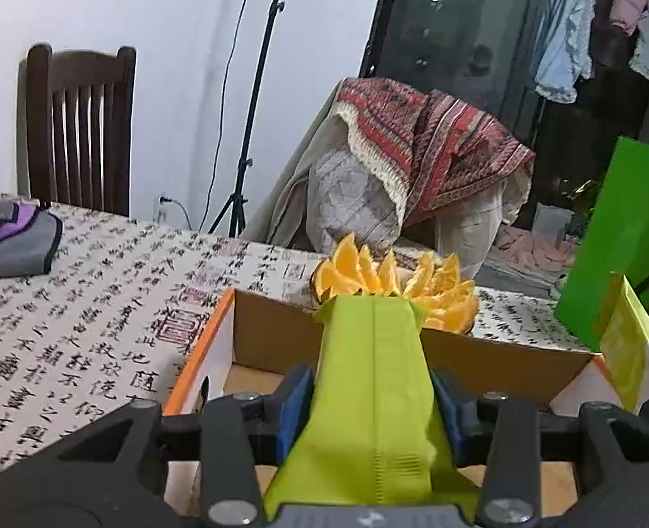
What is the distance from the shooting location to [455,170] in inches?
41.97

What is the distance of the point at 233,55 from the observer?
1.539 metres

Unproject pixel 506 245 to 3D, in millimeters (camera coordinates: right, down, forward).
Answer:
(1229, -126, 3048)

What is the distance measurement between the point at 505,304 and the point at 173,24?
1211 millimetres

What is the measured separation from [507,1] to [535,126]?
38.95 inches

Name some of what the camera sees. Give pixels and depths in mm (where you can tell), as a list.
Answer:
- lamp stand [270, 29]: 1460 mm
- green paper bag [636, 243]: 469 mm
- calligraphy tablecloth [28, 343]: 340 mm
- lime-green snack packet [374, 381]
- open cardboard box [274, 338]: 372 mm
- chair [76, 129]: 813 mm

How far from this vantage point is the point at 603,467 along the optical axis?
6.4 centimetres

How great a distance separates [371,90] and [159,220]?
2.795 feet

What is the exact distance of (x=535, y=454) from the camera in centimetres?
7.2

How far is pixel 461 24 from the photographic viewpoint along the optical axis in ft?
5.698

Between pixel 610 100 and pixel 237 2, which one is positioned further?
pixel 610 100

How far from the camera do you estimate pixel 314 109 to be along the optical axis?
5.661ft

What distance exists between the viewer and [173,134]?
1.500 m

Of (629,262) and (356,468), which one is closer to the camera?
(356,468)

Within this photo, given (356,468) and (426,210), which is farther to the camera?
(426,210)

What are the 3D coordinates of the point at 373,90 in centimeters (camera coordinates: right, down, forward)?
(11.7, -43.8, 113.0)

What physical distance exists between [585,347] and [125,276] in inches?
21.97

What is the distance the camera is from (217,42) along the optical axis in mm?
1595
